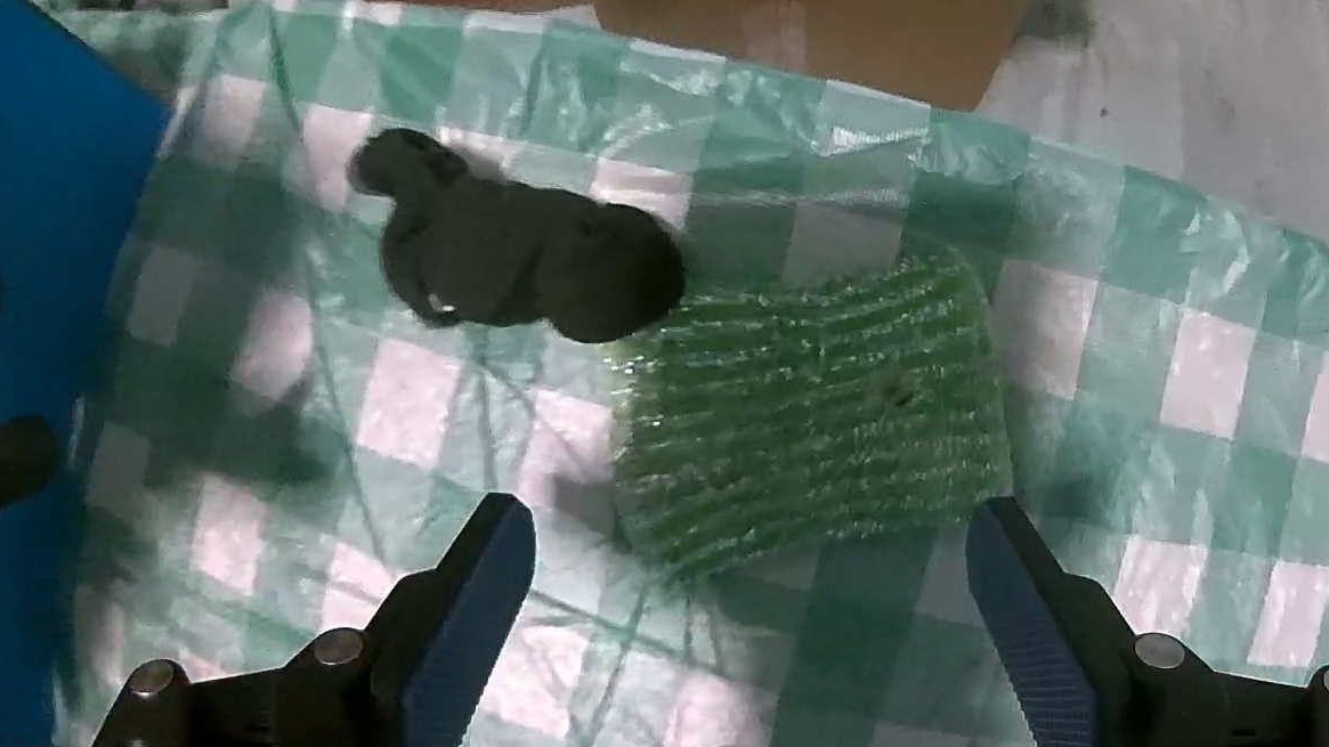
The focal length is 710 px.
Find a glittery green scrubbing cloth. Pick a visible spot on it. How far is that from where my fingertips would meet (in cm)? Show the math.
Where the fingertips would meet: pixel (757, 521), depth ≈ 12.9 cm
Glittery green scrubbing cloth: pixel (777, 420), depth ≈ 17.7 cm
Forward = object depth - fingertip depth = 17.7 - 12.9 = 4.8 cm
Right of the fingertips ≈ 0.5 cm
Down from the fingertips ≈ -1.3 cm
Straight-line distance = √(forward² + right² + down²) = √(4.8² + 0.5² + (-1.3)²) = 5.0 cm
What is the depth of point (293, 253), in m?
0.198
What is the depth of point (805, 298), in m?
0.181
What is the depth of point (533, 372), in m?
0.196
